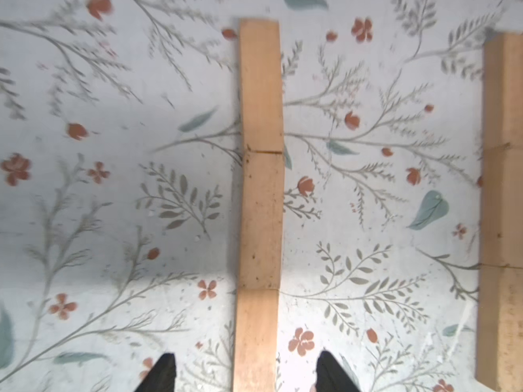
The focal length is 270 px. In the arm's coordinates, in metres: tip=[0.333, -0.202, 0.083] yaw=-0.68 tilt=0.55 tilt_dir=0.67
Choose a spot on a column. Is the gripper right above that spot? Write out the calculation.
Column: pixel (259, 225)
Where the gripper would land: (229, 310)
Error right in the image: about 0.016 m
Error up in the image: about 0.048 m
Image right, in the arm's axes = (cos(yaw), sin(yaw)) = (cos(-0.68), sin(-0.68)) = (0.778, -0.629)
Image up, in the arm's axes = (-sin(yaw), cos(yaw)) = (0.629, 0.778)
Move = error right * image right + error up * image up = 0.016 * (0.778, -0.629) + 0.048 * (0.629, 0.778) = (0.043, 0.027) m
New position = tip + move = (0.333, -0.202) + (0.043, 0.027) = (0.376, -0.175) m
Length of the move = sqrt(0.043^2 + 0.027^2) = 0.051 m
Lined up (within 0.02 m)? 0.051 >= 0.02, so no
